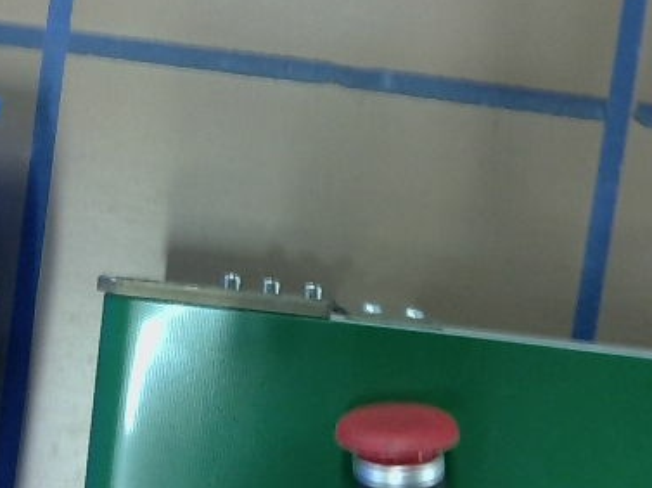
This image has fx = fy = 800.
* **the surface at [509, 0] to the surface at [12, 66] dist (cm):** 23
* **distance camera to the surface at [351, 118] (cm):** 38
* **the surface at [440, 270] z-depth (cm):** 38
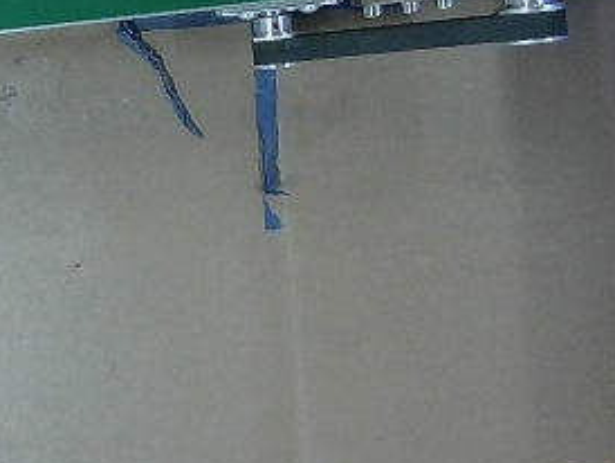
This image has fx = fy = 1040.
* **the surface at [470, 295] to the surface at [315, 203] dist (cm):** 9
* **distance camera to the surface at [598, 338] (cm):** 52
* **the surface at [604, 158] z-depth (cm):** 50
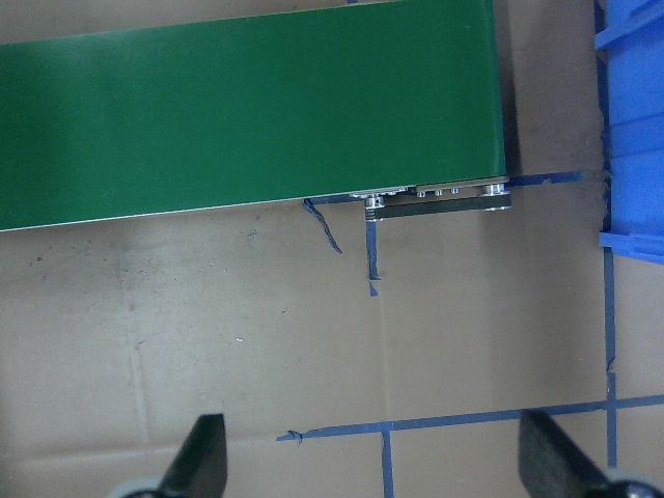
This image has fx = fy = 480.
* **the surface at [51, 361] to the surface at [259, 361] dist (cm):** 21
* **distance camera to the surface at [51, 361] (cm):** 49
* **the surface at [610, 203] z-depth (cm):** 48
